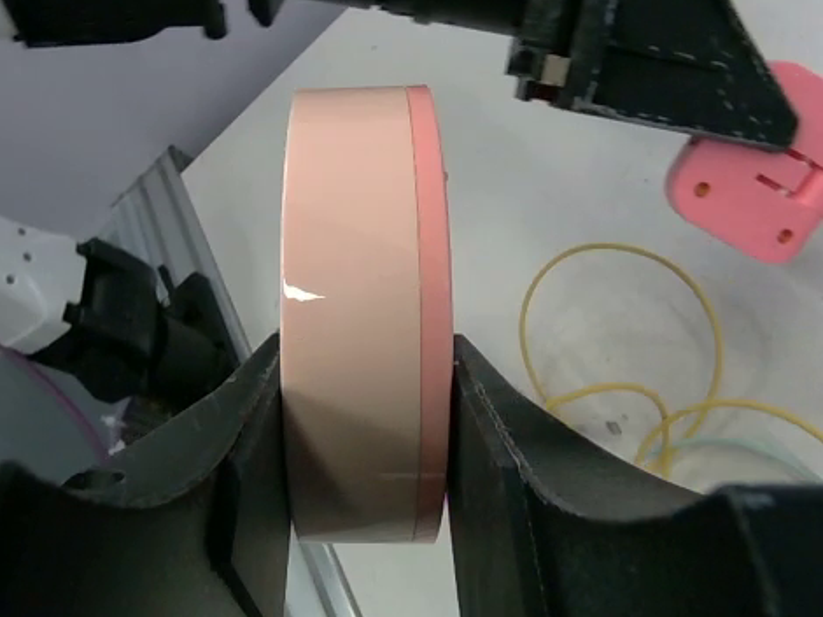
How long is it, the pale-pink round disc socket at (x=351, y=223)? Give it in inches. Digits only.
3.2
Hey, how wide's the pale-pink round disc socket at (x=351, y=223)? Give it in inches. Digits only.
1.1
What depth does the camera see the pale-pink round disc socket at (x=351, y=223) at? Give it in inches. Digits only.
4.3
